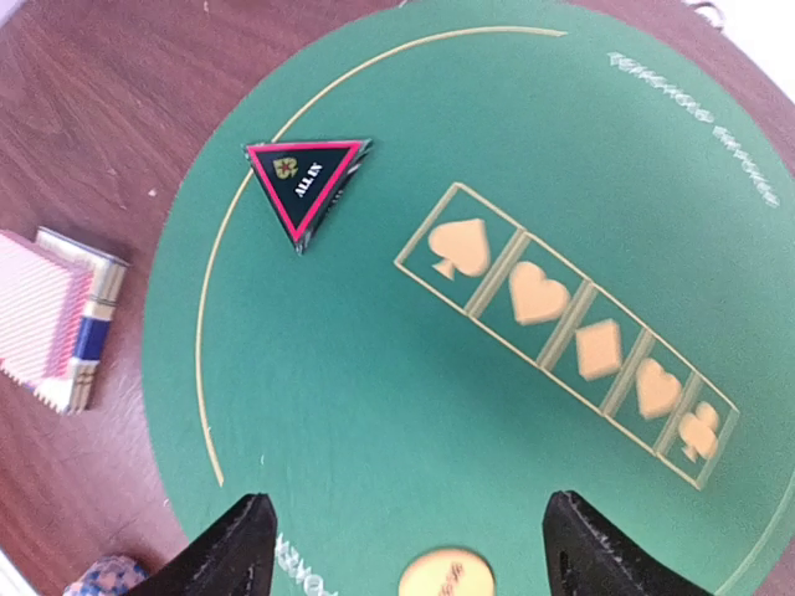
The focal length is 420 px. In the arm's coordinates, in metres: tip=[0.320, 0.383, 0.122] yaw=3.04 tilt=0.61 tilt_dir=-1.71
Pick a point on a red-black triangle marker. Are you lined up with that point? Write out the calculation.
Red-black triangle marker: pixel (308, 179)
Where the gripper would land if it went straight down: (404, 452)
Gap right in the picture ≈ -0.046 m
Gap up in the picture ≈ 0.132 m
Picture right, in the arm's axes = (cos(yaw), sin(yaw)) = (cos(3.04), sin(3.04)) = (-0.995, 0.101)
Picture up, in the arm's axes = (-sin(yaw), cos(yaw)) = (-0.101, -0.995)
Move = gap right × picture right + gap up × picture up = -0.046 × (-0.995, 0.101) + 0.132 × (-0.101, -0.995) = (0.032, -0.136) m
Target = tip + move = (0.320, 0.383) + (0.032, -0.136) = (0.352, 0.247) m
Length of the move = √(0.032² + (-0.136)²) = 0.140 m
Lined up (within 0.02 m)? 0.140 ≥ 0.02, so no
